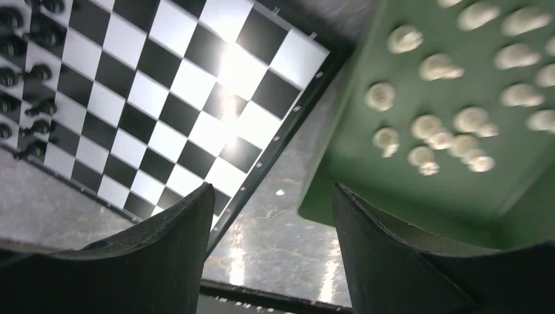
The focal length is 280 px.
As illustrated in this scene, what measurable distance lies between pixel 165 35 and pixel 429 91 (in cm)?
21.2

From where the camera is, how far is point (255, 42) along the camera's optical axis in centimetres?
21.2

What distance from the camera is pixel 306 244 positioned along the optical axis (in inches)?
12.19

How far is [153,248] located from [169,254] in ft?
0.042

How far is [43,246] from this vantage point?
0.395 metres

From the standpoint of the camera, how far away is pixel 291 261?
32.4 centimetres

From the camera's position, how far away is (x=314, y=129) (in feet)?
0.823

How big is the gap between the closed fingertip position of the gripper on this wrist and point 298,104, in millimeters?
100

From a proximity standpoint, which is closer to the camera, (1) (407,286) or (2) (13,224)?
(1) (407,286)

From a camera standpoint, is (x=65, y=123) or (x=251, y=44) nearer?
(x=251, y=44)

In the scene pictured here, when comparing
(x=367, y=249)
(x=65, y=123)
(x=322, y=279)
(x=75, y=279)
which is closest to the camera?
(x=75, y=279)

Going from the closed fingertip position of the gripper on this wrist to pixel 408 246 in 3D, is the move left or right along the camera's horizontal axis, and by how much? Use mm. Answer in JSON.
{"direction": "right", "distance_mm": 34}

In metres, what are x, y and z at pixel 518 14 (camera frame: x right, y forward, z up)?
(0.162, 0.188, 0.097)

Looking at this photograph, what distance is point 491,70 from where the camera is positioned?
20.5cm

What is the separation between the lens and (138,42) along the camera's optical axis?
0.744ft

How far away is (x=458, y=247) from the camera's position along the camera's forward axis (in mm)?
67

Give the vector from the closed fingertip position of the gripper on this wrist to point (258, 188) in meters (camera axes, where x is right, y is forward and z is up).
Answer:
(-0.016, 0.138, -0.014)

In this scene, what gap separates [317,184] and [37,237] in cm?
40.5

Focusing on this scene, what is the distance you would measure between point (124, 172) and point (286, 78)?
7.65 inches

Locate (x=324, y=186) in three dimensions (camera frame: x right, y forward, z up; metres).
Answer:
(0.042, 0.248, -0.026)

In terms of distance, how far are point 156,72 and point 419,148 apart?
0.230m

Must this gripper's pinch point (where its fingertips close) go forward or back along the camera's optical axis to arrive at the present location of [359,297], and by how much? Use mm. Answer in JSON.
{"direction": "back", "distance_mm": 47}

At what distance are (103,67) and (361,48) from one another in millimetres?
214

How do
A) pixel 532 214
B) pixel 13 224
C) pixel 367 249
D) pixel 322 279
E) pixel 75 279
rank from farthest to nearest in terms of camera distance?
pixel 13 224 → pixel 322 279 → pixel 532 214 → pixel 367 249 → pixel 75 279

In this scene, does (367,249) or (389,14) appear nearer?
(367,249)

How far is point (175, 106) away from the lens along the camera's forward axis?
24.6cm

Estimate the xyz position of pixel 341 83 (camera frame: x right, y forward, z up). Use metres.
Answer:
(0.053, 0.228, 0.060)
